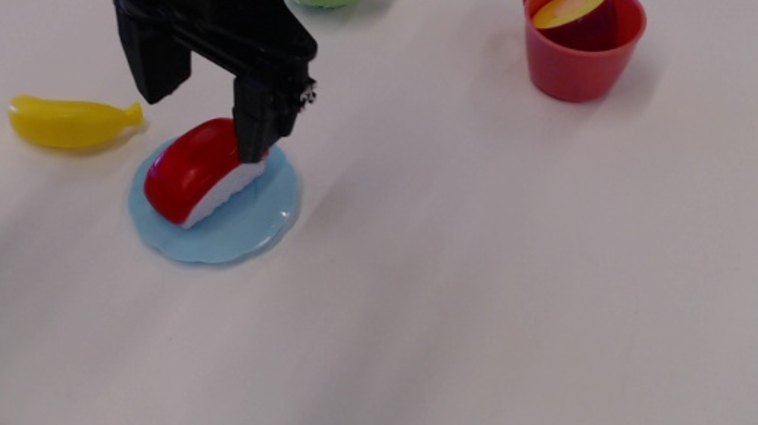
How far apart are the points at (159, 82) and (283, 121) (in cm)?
5.9
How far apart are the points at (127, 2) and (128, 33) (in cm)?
1.3
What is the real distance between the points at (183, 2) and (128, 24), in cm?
3.9
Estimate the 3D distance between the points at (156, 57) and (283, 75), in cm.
7.1
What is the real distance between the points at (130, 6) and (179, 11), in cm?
3.4
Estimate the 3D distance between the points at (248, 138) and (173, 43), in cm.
6.1
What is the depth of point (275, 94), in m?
0.341
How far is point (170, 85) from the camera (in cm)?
40.1
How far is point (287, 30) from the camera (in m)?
0.331
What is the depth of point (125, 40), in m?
0.374
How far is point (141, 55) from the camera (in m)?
0.374
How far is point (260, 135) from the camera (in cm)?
35.4
